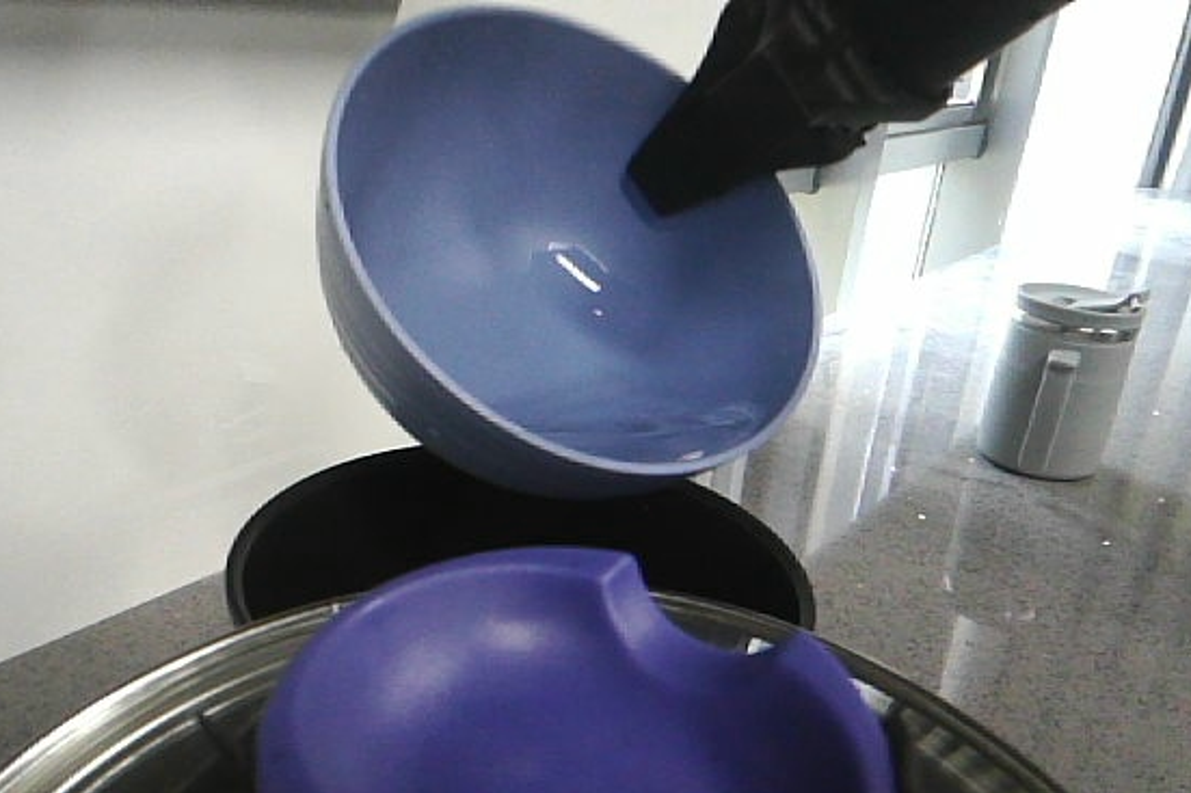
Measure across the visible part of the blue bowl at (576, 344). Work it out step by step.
True size ≈ 14.2 cm
Edges: (363, 63), (733, 457)
Size in the image = √((733 − 363)² + (457 − 63)²) = 540 px
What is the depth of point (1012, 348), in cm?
76.2
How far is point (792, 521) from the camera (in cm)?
67.5
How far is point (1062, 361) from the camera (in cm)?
72.3
